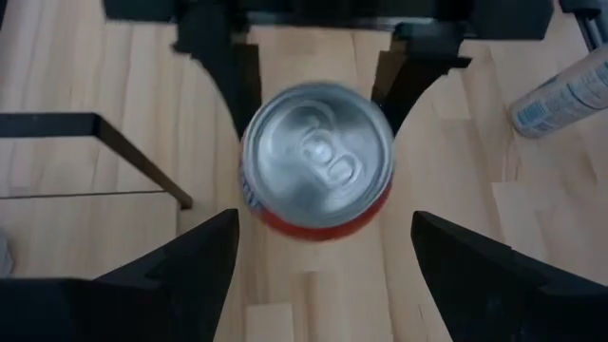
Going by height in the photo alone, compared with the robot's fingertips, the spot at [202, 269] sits lower.
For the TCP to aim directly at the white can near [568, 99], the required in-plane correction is 252 millimetres to the right and 22 millimetres up.
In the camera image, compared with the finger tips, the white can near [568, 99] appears higher.
